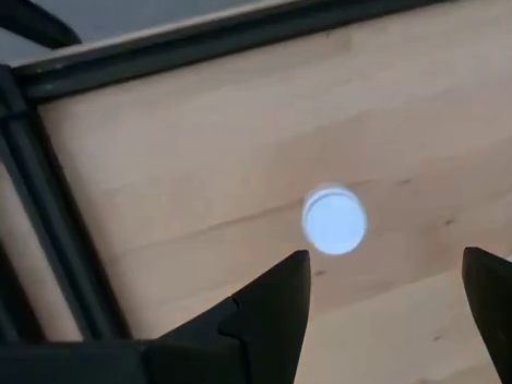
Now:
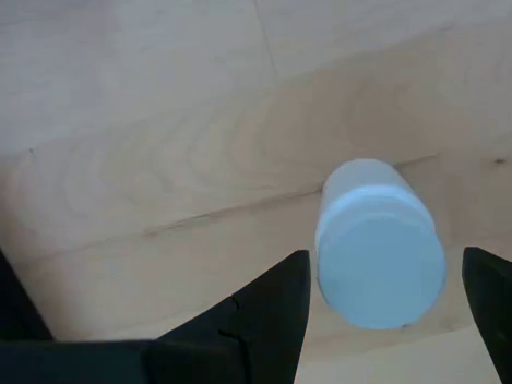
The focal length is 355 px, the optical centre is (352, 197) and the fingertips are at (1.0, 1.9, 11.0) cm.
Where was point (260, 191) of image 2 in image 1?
[261, 205]
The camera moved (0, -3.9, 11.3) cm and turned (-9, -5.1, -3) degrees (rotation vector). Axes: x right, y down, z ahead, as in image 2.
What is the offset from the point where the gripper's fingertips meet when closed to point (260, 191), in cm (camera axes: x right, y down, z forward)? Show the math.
Match in image 1: (261, 205)
Lens distortion: small
Corrected for the turn = (261, 205) rotated by (9, 5.1, 3) degrees = (295, 145)
Disparity in y = 145 - 191 = -46 px
Pixels from centre = 145 - 197 = -52 px
Depth = (focal length * move down - pixels from centre * move ahead) / disparity = (355 * (-3.9) - (-52) * 11.3) / (-46) = (-1384.5 - (-587.6)) / (-46) = -796.9 / (-46) = 17.3 cm
Right of the camera = (x - centre x) * depth / focal length = (260 - 352) * 17.3 / 355 = -4.5 cm
Down from the camera = (y - centre y) * depth / focal length = (191 - 197) * 17.3 / 355 = -0.3 cm
Offset = (right, down, depth) - fingertips = (-4.5, -0.3, 17.3) - (1.0, 1.9, 11.0) = (-5.5, -2.2, 6.3) cm
Between the fingers? no
